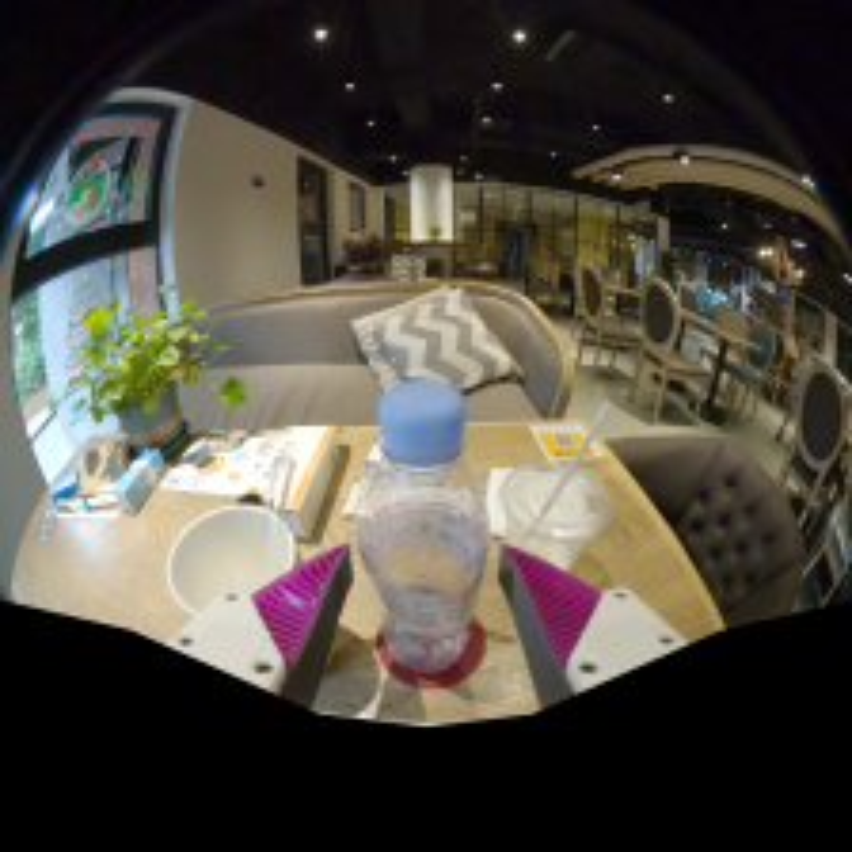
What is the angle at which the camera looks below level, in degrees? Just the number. 31
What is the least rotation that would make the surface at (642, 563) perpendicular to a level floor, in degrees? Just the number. 90
